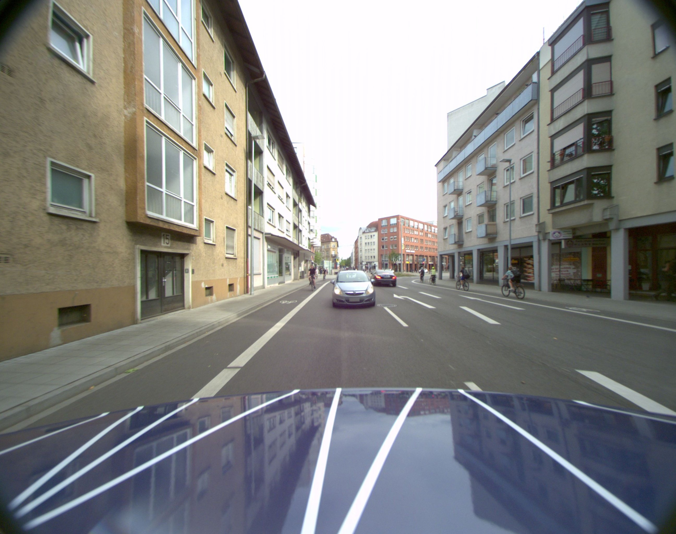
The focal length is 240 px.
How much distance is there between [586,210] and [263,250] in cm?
1824

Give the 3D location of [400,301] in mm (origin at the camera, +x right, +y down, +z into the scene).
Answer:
(3120, 1594, 12069)

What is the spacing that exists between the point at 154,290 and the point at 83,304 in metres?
2.08

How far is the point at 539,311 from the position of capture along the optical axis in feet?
31.5

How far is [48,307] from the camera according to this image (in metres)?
4.29

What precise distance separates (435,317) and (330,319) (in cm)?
348

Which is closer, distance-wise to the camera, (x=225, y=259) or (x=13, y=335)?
(x=13, y=335)

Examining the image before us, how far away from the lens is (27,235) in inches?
158

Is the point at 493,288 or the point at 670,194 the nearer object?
the point at 670,194

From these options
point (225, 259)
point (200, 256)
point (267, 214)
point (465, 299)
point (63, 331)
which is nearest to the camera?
point (63, 331)

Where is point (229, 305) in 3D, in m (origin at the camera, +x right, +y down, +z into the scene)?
(-4.74, 1.53, 10.24)

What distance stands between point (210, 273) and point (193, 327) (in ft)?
12.1

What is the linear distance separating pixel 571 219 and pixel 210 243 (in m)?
18.0

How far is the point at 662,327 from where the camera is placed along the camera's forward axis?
7242 millimetres

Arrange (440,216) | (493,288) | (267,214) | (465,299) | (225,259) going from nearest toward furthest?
(225,259) → (465,299) → (267,214) → (493,288) → (440,216)

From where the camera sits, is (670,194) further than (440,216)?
No

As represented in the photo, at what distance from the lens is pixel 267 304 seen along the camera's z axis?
10933 millimetres

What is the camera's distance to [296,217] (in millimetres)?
27859

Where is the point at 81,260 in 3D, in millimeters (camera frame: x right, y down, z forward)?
(-5270, -187, 4854)

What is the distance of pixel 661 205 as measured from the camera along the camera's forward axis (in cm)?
961

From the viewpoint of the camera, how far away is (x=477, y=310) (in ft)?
31.8

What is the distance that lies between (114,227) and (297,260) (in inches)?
956

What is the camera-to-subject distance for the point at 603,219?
11380mm
